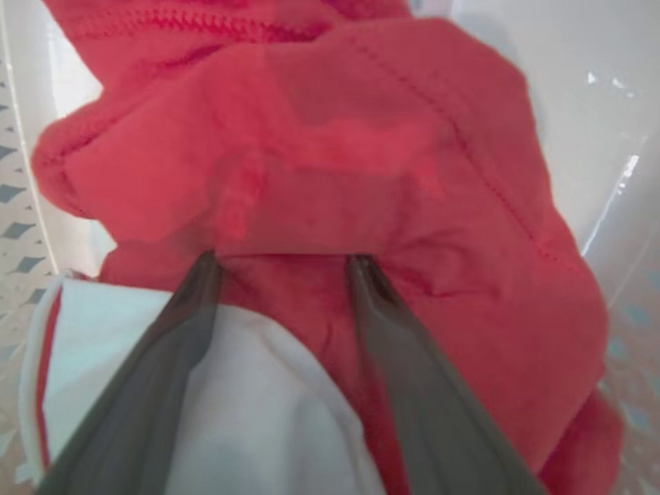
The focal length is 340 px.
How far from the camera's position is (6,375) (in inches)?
4.02

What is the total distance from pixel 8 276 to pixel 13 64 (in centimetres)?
7.0

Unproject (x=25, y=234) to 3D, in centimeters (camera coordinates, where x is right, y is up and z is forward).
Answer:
(-10.9, 0.4, 10.7)

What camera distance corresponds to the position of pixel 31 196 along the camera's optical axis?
0.107m

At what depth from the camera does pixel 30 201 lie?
4.23 inches

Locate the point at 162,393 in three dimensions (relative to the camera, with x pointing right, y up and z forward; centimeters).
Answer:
(-3.4, -3.0, 6.6)

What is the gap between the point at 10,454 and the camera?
0.098 meters

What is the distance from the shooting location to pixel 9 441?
3.92 inches

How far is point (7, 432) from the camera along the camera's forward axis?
0.100 metres

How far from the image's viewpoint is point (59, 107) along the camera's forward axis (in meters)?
0.105

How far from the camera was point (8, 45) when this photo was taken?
88 mm

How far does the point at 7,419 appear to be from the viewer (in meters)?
0.100

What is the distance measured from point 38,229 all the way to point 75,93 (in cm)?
5.1

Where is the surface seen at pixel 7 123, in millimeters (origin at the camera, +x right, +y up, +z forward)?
(-104, 40, 94)
